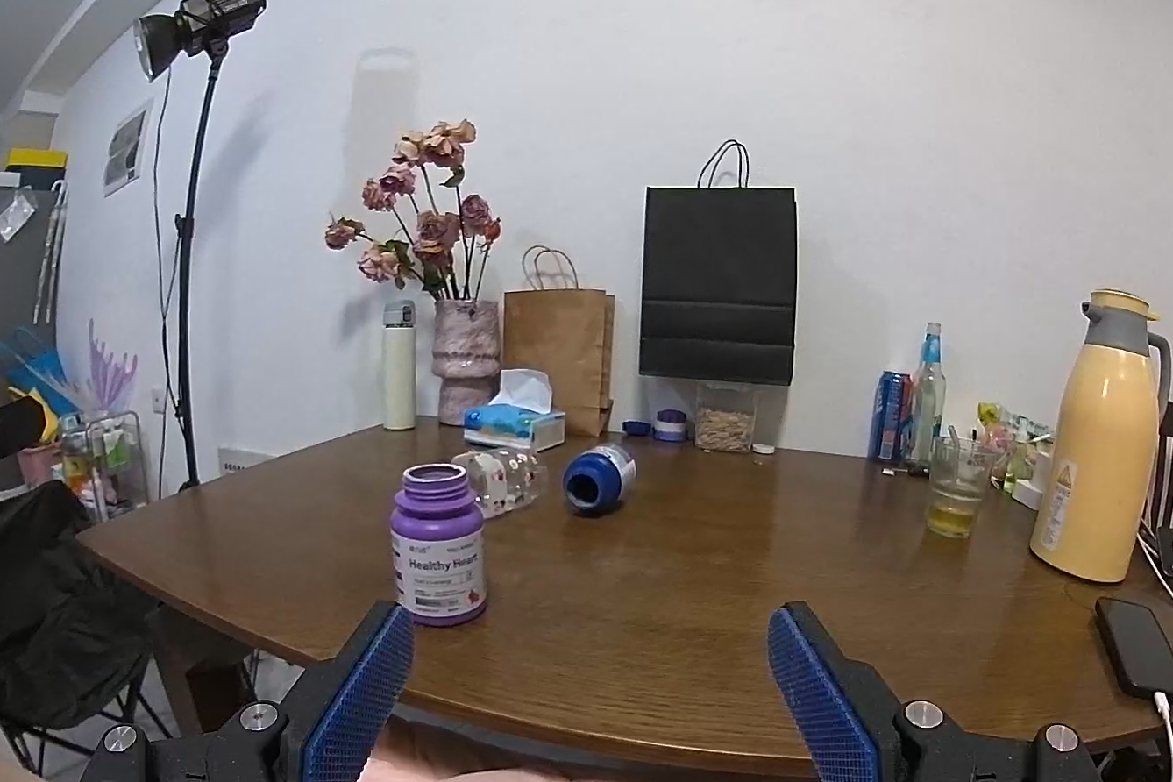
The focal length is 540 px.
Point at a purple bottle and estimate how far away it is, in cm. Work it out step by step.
Location: (436, 522)
Edges: (391, 545), (482, 543)
Size in pixels = √((482 − 391)² + (545 − 543)²) = 91 px
Physical size ≈ 5.9 cm
Depth = focal length × physical size / size in pixels = 540 × 5.9 / 91 = 35.0 cm
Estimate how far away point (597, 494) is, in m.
0.56
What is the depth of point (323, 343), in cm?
116.5
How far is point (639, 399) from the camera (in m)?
1.01
